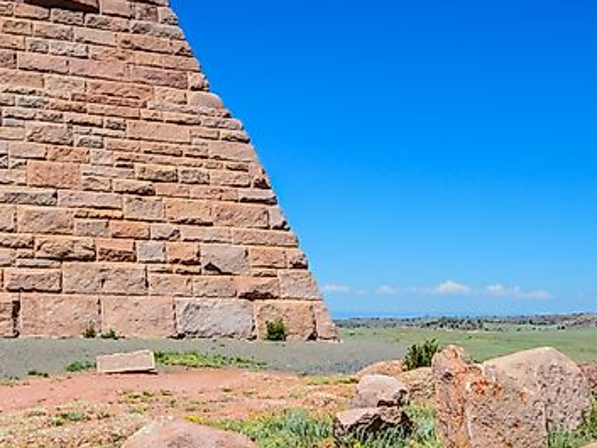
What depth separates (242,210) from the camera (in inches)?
567

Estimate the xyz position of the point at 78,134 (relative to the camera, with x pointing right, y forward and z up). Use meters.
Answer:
(-3.64, 13.63, 1.48)

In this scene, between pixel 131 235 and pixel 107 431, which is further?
pixel 131 235

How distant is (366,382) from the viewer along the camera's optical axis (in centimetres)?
740

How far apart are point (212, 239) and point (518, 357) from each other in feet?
26.2

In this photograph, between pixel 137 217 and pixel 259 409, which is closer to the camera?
pixel 259 409

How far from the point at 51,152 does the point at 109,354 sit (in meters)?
3.91

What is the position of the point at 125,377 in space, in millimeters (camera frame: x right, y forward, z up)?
(-1955, 9459, -1724)

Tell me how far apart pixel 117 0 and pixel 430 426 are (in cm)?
1088

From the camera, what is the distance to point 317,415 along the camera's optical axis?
7513 millimetres

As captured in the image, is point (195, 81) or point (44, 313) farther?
point (195, 81)

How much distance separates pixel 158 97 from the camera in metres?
14.6

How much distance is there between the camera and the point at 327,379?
394 inches

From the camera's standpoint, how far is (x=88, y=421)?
24.5 ft

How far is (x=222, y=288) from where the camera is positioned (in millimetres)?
13778

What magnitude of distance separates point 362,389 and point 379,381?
0.72ft

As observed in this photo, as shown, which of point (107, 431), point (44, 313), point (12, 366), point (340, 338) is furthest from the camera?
point (340, 338)

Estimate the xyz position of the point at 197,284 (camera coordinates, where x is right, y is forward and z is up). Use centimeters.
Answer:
(-166, 1361, -97)

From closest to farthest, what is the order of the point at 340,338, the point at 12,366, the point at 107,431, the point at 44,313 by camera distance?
the point at 107,431, the point at 12,366, the point at 44,313, the point at 340,338

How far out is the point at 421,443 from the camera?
6339mm

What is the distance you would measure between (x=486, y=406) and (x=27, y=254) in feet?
28.2

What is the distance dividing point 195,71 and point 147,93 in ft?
3.39

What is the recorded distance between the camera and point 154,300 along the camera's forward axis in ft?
43.5
